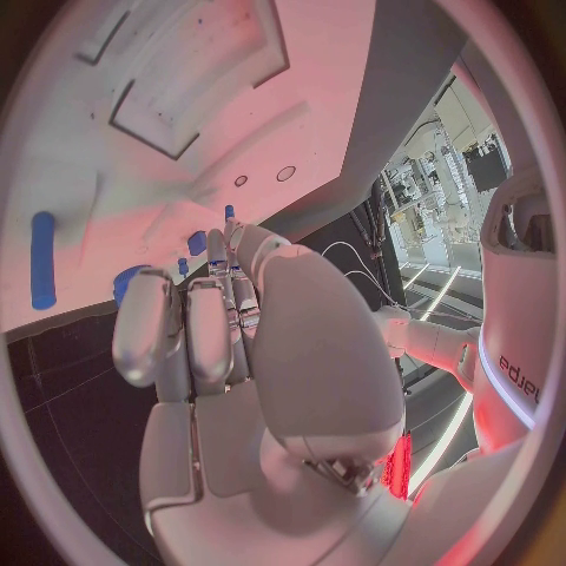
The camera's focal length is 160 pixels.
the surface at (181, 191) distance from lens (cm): 10.5
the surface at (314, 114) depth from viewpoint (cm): 9.5
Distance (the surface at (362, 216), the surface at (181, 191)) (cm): 72.7
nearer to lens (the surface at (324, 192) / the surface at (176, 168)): surface at (176, 168)
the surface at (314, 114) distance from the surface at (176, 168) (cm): 10.6
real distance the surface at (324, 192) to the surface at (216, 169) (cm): 23.1
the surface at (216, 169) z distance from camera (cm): 10.5
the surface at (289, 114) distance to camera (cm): 8.9
